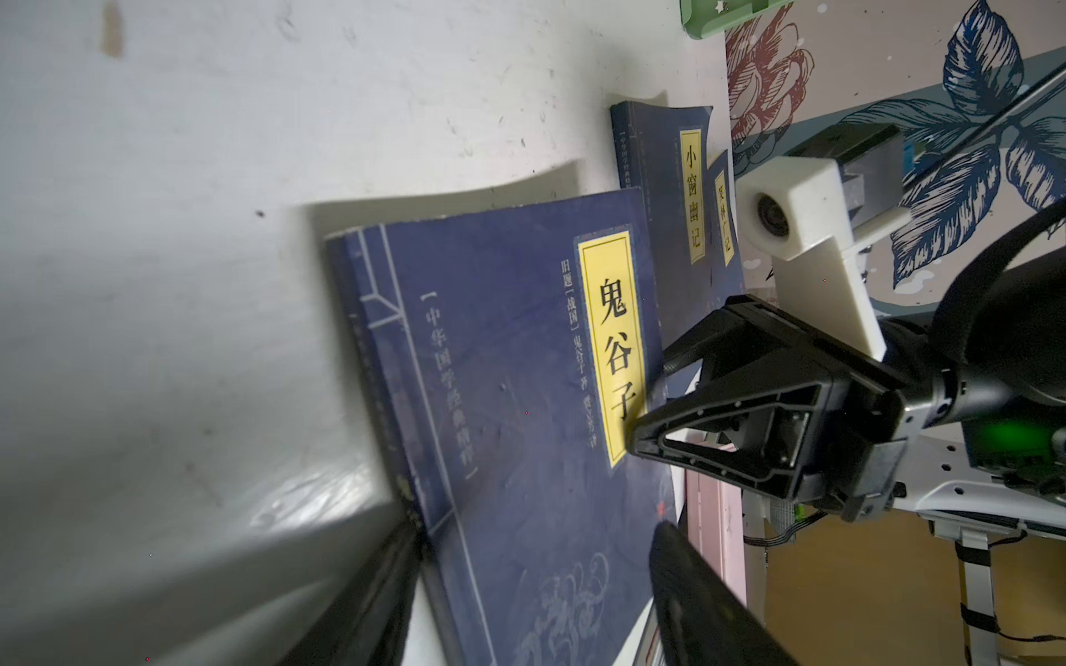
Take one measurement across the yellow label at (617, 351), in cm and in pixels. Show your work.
Physical size ≈ 7.7 cm
Endpoints: (603, 237), (626, 421)
Size in the image = √((626 - 603)² + (421 - 237)²) = 185 px
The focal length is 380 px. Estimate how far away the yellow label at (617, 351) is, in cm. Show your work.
Distance = focal length × physical size / size in the image = 380 × 7.7 / 185 = 15.8 cm
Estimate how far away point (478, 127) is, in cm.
12.1
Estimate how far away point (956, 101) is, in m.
0.473
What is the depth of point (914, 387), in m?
0.145
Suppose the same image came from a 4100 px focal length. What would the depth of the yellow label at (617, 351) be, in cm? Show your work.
Distance = focal length × physical size / size in the image = 4100 × 7.7 / 185 = 170.6 cm
